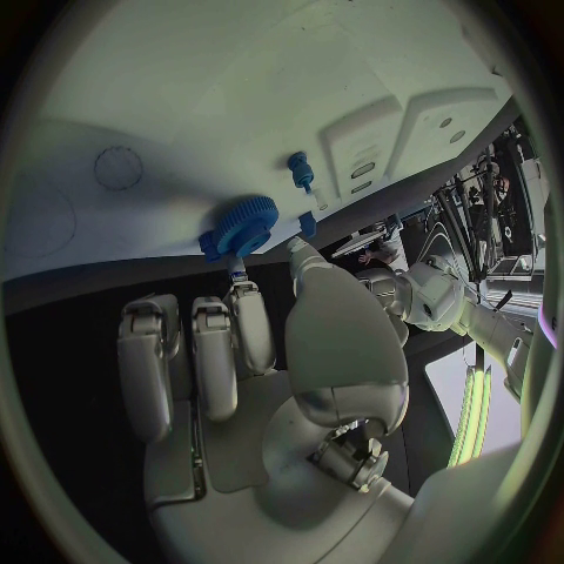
The gear at [240, 227] is at a depth of 120 mm.
The photo places pixel [382, 237] at a depth of 1440 mm.
Comparing how far pixel [354, 141] and pixel [152, 254] are from the camera, the farther is pixel [152, 254].
Measured from the camera, pixel [288, 162] is 94 mm away.
Of pixel [250, 206] and pixel [337, 134], the one nearer the lens is pixel [337, 134].
The distance from pixel [337, 134] to the gear at [240, 227] is 87 mm.
